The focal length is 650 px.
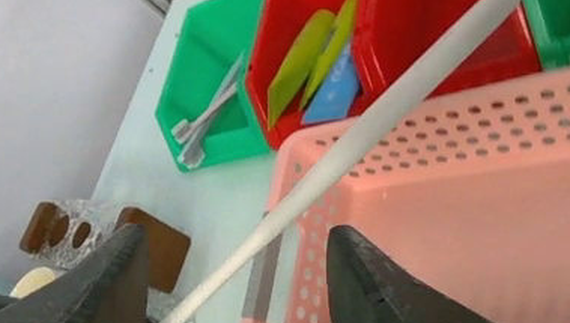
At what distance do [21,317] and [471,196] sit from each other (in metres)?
0.414

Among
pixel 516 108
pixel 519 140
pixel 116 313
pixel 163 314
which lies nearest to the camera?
pixel 116 313

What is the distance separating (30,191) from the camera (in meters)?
0.799

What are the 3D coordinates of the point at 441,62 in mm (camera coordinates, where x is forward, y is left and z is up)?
(202, -47, 30)

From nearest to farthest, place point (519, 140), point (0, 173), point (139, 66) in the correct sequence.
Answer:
point (519, 140)
point (0, 173)
point (139, 66)

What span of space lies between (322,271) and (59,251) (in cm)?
31.5

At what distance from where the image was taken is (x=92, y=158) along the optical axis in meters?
0.870

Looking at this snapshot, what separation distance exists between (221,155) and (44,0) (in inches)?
15.19

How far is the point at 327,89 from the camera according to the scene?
1.762 feet

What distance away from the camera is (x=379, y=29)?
511 millimetres

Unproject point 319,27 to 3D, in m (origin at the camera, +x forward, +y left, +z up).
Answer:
(0.617, -0.031, 0.126)

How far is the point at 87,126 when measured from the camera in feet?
2.848

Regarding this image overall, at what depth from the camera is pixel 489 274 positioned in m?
0.429

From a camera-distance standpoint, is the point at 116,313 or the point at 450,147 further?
the point at 450,147

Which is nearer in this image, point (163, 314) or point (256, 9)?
point (163, 314)

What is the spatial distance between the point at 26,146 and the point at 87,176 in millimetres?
96

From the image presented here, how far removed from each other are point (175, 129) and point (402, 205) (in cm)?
24.7

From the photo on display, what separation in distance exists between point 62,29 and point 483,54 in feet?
1.864

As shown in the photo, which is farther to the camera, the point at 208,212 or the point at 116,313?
the point at 208,212

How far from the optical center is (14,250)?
2.551 ft

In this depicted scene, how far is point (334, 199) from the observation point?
516 millimetres

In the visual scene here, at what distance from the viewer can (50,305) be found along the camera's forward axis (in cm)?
9.4

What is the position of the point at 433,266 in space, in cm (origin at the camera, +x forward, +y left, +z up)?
(45.7, -10.2, -7.3)
